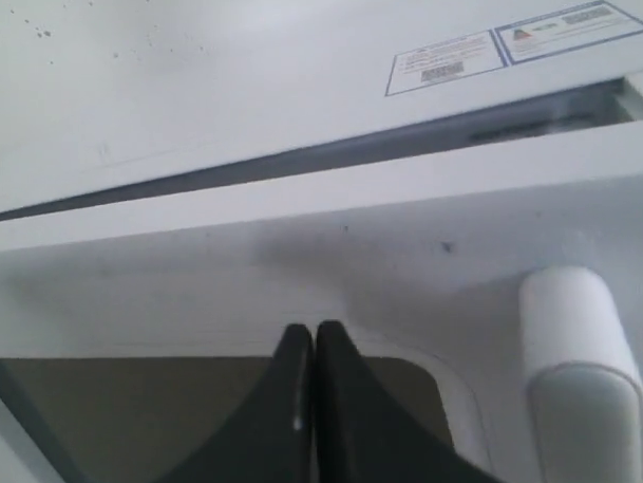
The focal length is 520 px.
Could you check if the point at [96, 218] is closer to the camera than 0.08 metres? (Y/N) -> N
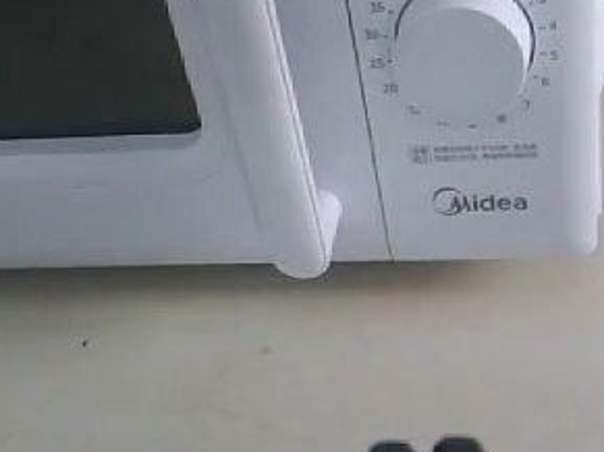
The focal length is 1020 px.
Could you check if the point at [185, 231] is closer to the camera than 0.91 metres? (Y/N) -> Y
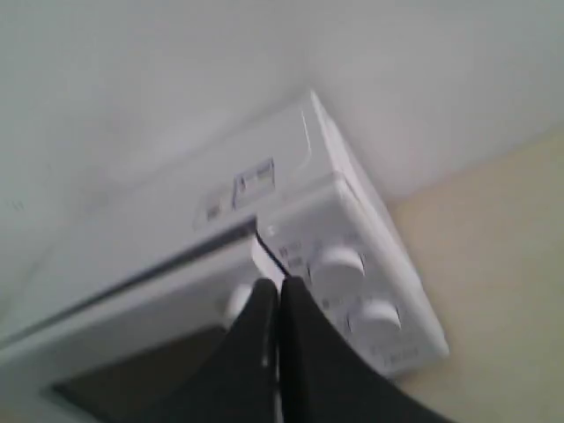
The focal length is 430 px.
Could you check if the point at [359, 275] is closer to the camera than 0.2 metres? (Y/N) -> N
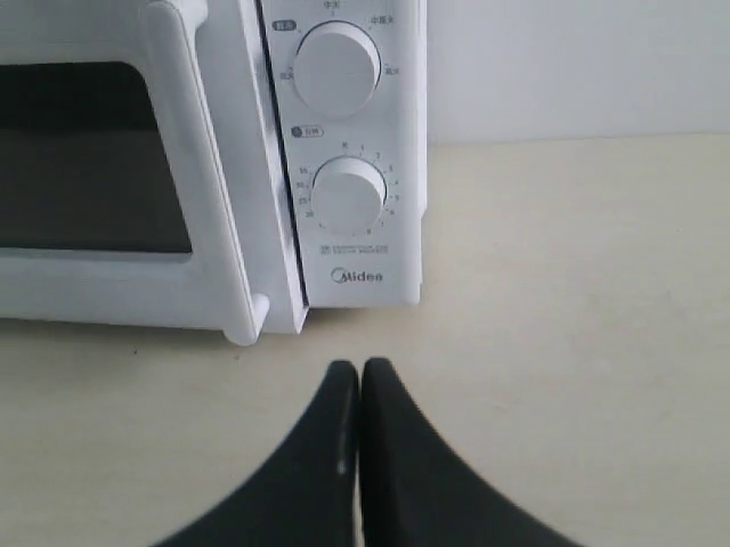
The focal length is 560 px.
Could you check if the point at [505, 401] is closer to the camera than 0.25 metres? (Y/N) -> N
